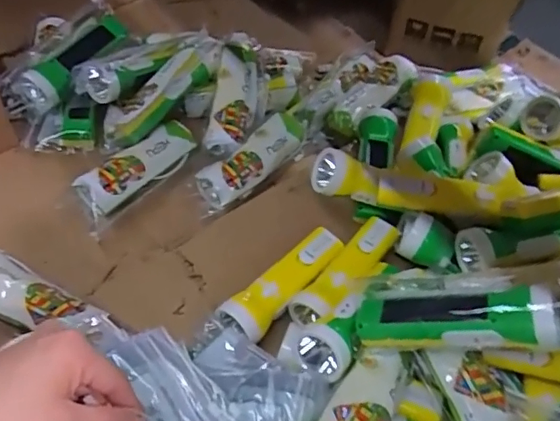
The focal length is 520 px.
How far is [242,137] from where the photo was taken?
0.690 metres

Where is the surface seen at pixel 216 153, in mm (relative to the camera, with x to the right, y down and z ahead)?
(-84, -74, 686)

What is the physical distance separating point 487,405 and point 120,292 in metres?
0.379

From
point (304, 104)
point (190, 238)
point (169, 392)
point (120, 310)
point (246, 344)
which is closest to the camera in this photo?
point (169, 392)

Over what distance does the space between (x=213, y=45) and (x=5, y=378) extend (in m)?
0.568

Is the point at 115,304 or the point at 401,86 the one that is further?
the point at 401,86

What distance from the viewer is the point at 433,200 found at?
555 mm

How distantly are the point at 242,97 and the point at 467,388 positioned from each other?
447 millimetres

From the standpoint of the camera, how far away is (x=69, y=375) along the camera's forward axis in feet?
0.945

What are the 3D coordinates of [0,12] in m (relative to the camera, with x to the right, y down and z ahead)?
(-0.614, -0.434, 1.146)

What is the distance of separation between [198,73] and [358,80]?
0.226 meters

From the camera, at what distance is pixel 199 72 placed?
28.01 inches

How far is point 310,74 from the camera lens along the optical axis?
2.581ft

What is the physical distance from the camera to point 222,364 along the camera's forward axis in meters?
0.484

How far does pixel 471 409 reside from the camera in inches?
16.80

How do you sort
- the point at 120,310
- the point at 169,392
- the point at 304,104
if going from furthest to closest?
1. the point at 304,104
2. the point at 120,310
3. the point at 169,392

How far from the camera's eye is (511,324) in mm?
405

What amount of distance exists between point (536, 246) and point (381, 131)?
0.253m

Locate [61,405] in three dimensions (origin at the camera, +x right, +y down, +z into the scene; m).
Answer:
(-0.119, 0.106, 0.285)

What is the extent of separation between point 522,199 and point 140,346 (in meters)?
0.380

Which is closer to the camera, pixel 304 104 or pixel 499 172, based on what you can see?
pixel 499 172

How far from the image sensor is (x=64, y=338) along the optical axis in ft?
0.973

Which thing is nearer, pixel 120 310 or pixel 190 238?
pixel 120 310
